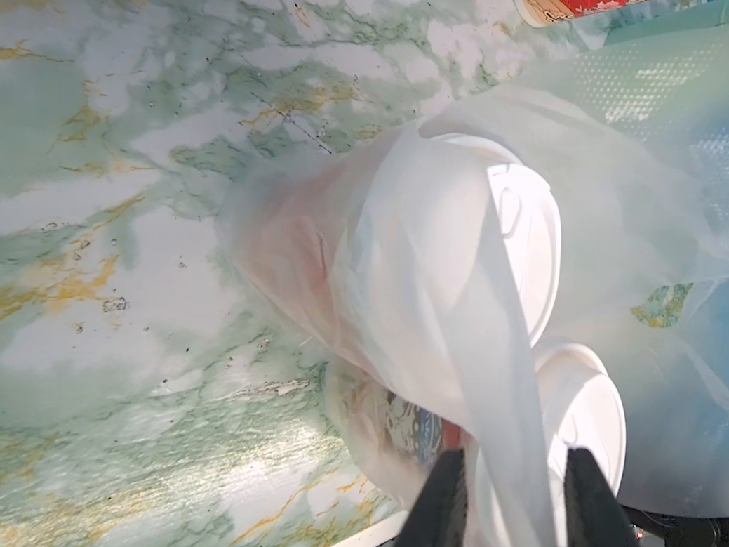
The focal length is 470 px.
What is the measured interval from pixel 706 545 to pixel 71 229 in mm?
524

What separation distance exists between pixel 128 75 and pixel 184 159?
45 mm

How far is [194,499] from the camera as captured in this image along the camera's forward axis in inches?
12.23

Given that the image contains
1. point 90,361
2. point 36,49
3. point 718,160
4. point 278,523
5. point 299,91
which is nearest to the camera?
point 718,160

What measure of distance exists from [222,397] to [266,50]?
19.1 centimetres

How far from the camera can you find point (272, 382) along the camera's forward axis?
0.324 metres

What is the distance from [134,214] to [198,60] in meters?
0.084

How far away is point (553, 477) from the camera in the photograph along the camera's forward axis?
170 mm

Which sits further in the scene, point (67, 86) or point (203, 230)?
point (203, 230)

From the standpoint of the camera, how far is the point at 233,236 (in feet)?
0.997

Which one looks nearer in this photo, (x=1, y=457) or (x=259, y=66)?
(x=1, y=457)

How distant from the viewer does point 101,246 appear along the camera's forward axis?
276 millimetres

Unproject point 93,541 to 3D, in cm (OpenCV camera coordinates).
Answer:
(-12.0, 11.6, 29.1)

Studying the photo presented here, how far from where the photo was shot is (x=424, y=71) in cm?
35.7

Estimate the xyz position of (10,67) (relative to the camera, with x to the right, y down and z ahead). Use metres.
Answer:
(-0.149, -0.088, 0.253)

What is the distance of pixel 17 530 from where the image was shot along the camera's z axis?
0.907ft

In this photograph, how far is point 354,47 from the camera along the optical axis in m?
0.328

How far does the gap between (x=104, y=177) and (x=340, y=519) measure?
24.3cm

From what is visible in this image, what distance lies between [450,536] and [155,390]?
24.5 centimetres

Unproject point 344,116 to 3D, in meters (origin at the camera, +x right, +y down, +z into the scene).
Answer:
(-0.011, -0.101, 0.328)

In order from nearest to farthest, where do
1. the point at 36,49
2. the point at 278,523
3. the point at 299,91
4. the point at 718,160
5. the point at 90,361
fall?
the point at 718,160 < the point at 36,49 < the point at 90,361 < the point at 299,91 < the point at 278,523

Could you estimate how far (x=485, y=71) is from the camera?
38.7cm

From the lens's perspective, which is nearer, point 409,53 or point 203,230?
point 203,230
